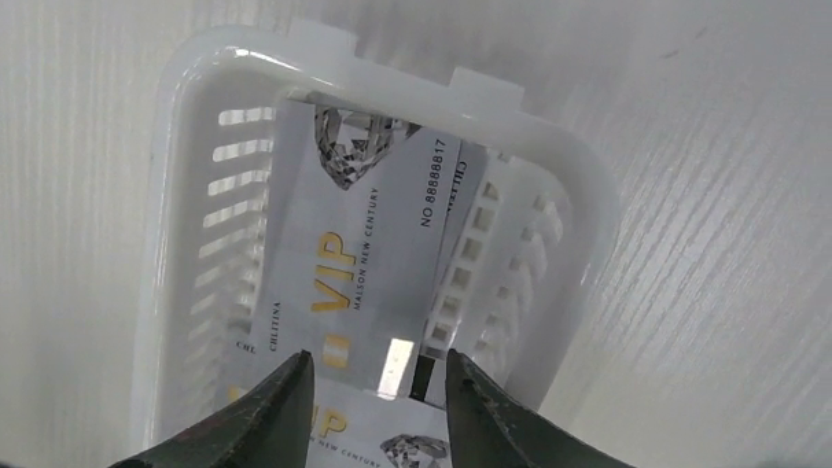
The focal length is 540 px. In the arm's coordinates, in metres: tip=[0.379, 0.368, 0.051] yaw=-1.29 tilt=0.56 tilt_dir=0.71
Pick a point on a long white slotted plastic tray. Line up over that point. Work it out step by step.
Long white slotted plastic tray: pixel (532, 251)
Going straight down, the gripper lands at: (390, 342)
Error right in the picture ≈ 0.038 m
Error up in the picture ≈ 0.031 m
Picture right, in the arm's axes = (cos(yaw), sin(yaw)) = (cos(-1.29), sin(-1.29)) = (0.277, -0.961)
Picture up, in the arm's axes = (-sin(yaw), cos(yaw)) = (0.961, 0.277)
Move = error right × picture right + error up × picture up = 0.038 × (0.277, -0.961) + 0.031 × (0.961, 0.277) = (0.040, -0.028) m
Goal = tip + move = (0.379, 0.368) + (0.040, -0.028) = (0.419, 0.340) m
Distance to move = √(0.040² + (-0.028)²) = 0.049 m
Already lined up (within 0.02 m)? 0.049 ≥ 0.02, so no
